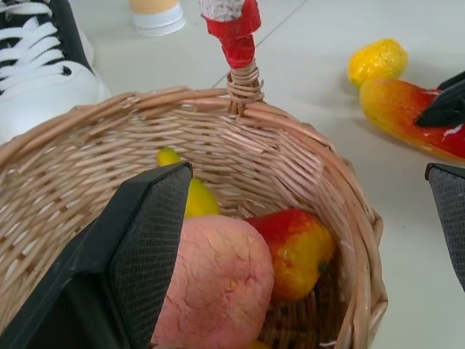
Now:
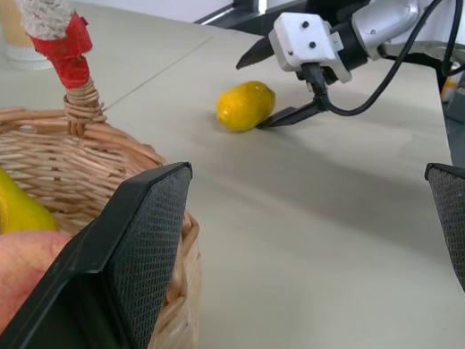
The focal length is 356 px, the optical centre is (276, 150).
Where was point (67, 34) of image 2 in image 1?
[242, 13]
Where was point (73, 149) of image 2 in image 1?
[228, 126]
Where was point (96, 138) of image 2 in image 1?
[254, 117]
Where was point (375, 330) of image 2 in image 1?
out of view
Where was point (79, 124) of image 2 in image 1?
[240, 104]
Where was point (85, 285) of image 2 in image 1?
on the gripper
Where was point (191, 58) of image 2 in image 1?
[302, 13]
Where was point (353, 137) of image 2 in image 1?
out of view
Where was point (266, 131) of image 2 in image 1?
hidden
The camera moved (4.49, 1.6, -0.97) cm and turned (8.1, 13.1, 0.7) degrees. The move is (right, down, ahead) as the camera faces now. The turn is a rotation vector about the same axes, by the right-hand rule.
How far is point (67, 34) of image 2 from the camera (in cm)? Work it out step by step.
In image 1: (242, 13)
Lens distortion: small
With the camera's turn undone = (242, 13) rotated by (-8.1, -13.1, -0.7) degrees = (158, 64)
Parallax in x = 158 - 67 = 91 px
Pixels from centre = 158 - 276 = -118 px
Depth = (focal length · move right - pixels from centre · move ahead) / parallax = (356 · 4.49 - (-118) · (-0.97)) / 91 = (1598.44 - 114.46) / 91 = 1483.98 / 91 = 16.3 cm
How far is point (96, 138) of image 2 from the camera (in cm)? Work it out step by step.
In image 1: (254, 117)
Lens distortion: small
With the camera's turn undone = (254, 117) rotated by (-8.1, -13.1, -0.7) degrees = (170, 168)
Parallax in x = 170 - 96 = 74 px
Pixels from centre = 170 - 276 = -106 px
Depth = (focal length · move right - pixels from centre · move ahead) / parallax = (356 · 4.49 - (-106) · (-0.97)) / 74 = (1598.44 - 102.82) / 74 = 1495.62 / 74 = 20.2 cm
